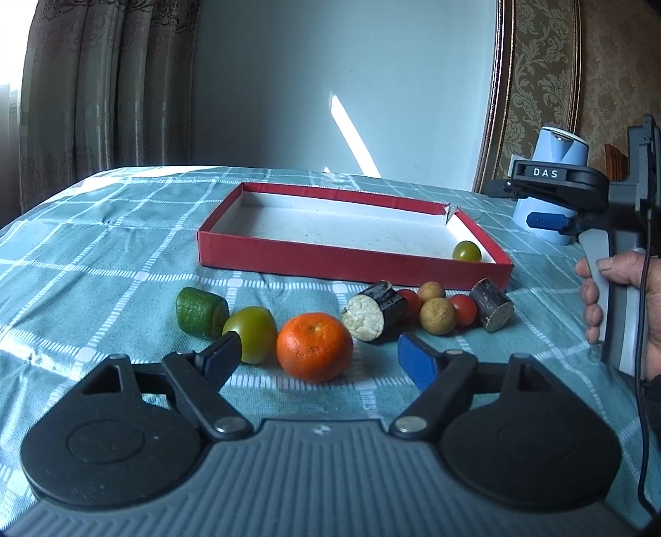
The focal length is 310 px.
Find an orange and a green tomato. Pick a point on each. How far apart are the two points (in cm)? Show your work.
Orange: at (313, 345), depth ≈ 16.4 cm
Green tomato: at (253, 323), depth ≈ 17.1 cm
Gap across the image ≈ 3.6 cm
Depth gap = 17.1 - 16.4 = 0.7 cm
Straight-line distance = √(gap across the image² + depth gap²) = √(3.6² + 0.7²) = 3.7 cm
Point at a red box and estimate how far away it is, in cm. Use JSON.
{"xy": [329, 234], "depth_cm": 36.6}
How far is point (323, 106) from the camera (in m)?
1.104
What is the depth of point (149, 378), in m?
0.086
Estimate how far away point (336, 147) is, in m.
1.168
